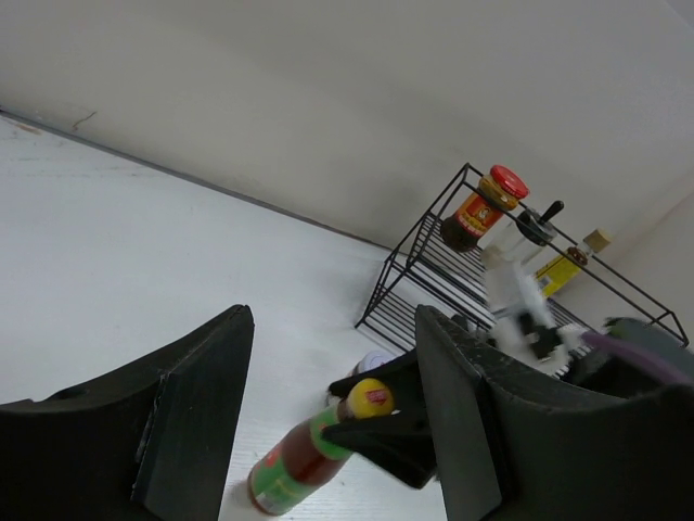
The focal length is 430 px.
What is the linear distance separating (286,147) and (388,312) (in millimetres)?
321

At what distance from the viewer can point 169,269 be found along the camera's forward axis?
54.7 centimetres

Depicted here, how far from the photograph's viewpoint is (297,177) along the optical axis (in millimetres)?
738

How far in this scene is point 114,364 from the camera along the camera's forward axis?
43.6 cm

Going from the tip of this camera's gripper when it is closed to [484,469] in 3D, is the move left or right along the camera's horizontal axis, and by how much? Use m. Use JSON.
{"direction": "right", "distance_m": 0.029}

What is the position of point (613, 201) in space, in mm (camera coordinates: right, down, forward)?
(558, -138, 892)

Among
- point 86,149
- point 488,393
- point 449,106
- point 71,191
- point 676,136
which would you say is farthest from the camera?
point 676,136

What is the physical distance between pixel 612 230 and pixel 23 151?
110.7 cm

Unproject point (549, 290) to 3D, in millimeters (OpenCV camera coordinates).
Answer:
(318, 38, 674)

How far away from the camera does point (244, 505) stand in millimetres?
412

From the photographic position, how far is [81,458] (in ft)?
0.179

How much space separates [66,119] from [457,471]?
2.367 feet

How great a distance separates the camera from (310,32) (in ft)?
1.881

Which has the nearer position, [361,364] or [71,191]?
[361,364]

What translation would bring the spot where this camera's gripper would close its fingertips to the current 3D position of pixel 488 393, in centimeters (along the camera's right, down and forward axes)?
(3.0, 0.6, -7.6)

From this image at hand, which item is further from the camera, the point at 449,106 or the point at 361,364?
the point at 449,106

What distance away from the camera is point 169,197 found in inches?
24.91

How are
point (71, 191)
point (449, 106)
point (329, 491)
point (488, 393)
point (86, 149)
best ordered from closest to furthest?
point (488, 393), point (329, 491), point (71, 191), point (86, 149), point (449, 106)

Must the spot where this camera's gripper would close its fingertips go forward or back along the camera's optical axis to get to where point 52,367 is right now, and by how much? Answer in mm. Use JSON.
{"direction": "forward", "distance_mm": 256}

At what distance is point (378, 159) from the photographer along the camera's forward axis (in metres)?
0.737

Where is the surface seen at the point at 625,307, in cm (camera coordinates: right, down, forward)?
(60.8, 9.1, 92.9)

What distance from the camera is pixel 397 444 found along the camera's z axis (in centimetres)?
28.9

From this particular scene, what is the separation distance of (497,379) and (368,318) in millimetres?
603

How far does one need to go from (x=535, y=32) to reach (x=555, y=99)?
12.7 centimetres

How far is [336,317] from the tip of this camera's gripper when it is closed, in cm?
50.1

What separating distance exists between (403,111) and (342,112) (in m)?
0.100

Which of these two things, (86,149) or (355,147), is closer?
(86,149)
